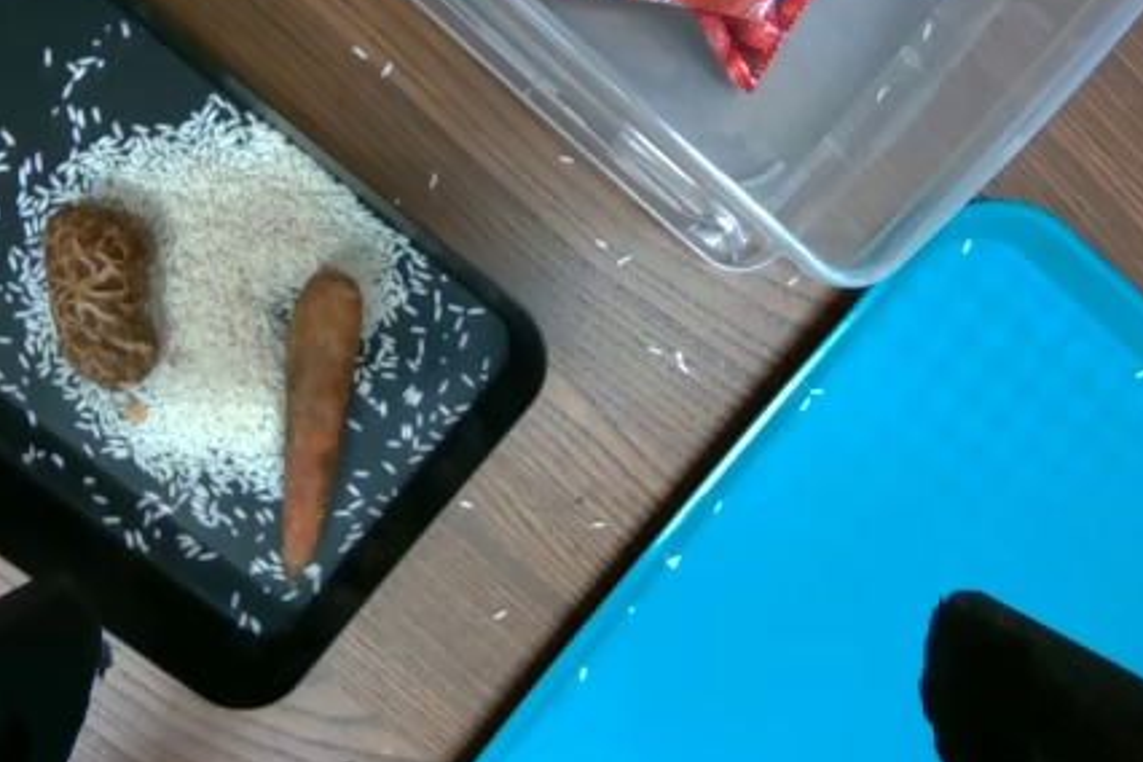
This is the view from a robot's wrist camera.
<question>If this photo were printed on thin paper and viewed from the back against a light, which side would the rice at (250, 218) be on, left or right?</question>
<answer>Right.</answer>
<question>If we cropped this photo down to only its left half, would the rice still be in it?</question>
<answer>Yes.</answer>
